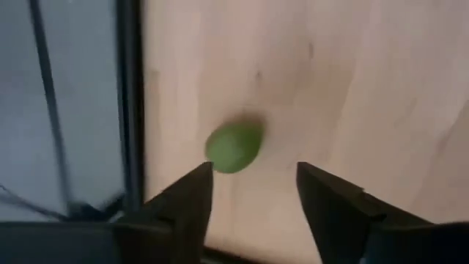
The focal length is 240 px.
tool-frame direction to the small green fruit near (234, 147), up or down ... down
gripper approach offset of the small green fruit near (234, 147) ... 3.8 in
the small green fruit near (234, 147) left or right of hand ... left
